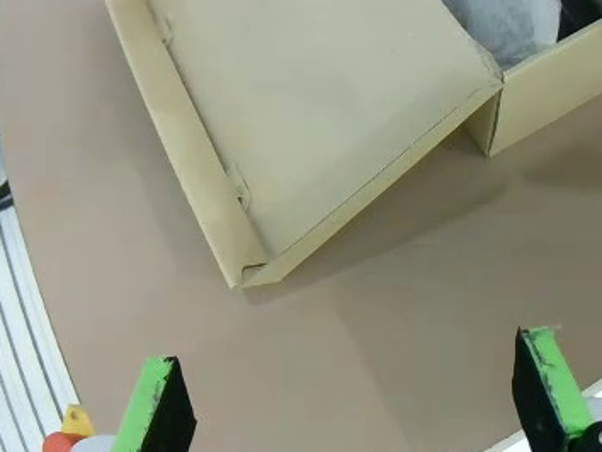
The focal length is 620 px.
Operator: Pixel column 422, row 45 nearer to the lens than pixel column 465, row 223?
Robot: Yes
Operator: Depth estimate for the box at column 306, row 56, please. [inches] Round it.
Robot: 16 inches
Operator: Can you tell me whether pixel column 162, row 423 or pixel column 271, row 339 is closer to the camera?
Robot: Pixel column 162, row 423
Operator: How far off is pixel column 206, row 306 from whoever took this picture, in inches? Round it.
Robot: 18 inches
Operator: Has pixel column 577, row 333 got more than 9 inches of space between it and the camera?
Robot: Yes
